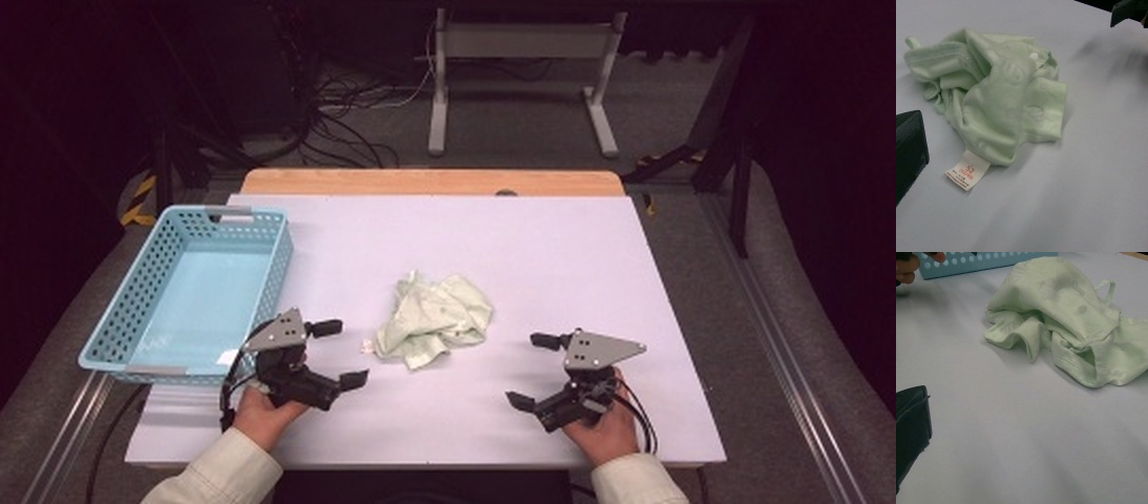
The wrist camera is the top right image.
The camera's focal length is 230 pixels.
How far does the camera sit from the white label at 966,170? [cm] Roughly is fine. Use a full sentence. From the viewpoint of this photo, the white label at 966,170 is 16 cm away.
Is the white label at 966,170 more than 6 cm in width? No.
